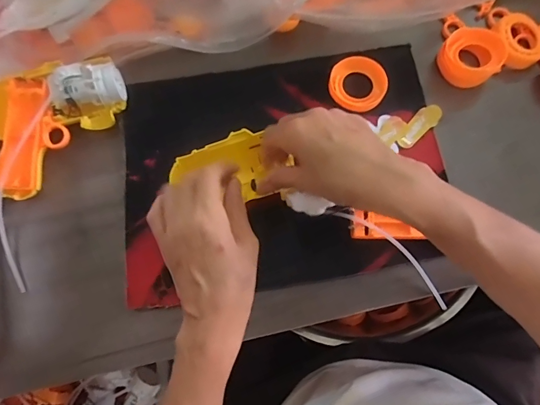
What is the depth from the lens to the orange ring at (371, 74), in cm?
40.2
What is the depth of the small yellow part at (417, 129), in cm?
39.5
